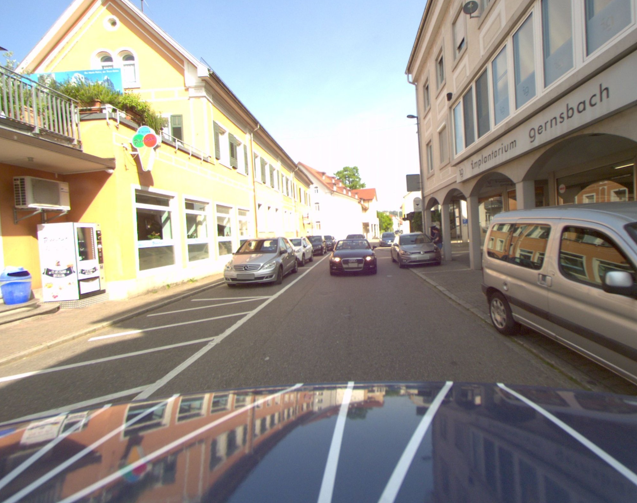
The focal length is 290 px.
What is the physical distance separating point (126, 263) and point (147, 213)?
1.72 metres

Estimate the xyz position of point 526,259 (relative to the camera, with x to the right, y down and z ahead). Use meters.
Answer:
(2.67, 0.10, 3.43)

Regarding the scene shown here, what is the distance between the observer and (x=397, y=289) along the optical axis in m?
8.44

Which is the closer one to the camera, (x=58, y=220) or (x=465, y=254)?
(x=58, y=220)

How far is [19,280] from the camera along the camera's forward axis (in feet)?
23.7

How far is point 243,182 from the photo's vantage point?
16654 mm

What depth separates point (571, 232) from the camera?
260cm

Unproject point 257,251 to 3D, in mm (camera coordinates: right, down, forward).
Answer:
(-2369, -38, 12145)

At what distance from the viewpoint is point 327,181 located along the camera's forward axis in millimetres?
52598

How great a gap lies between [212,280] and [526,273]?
11.2m

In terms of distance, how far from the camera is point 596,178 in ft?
28.7

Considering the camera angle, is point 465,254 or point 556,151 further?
point 465,254

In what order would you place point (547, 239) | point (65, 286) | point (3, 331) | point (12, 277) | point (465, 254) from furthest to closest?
point (465, 254) > point (65, 286) > point (12, 277) > point (3, 331) > point (547, 239)

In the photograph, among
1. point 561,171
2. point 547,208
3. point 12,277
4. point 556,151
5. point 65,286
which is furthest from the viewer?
point 547,208

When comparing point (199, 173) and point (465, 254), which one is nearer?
point (199, 173)

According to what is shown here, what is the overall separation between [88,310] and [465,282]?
10042mm

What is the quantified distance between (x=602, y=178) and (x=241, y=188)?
15872 millimetres

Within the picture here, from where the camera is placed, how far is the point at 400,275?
11.0 meters

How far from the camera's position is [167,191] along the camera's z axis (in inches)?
402

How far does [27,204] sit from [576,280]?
994 cm

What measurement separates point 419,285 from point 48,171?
9.97m

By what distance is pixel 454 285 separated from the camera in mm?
8148

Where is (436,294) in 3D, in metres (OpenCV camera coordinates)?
(3.16, 1.14, 7.43)
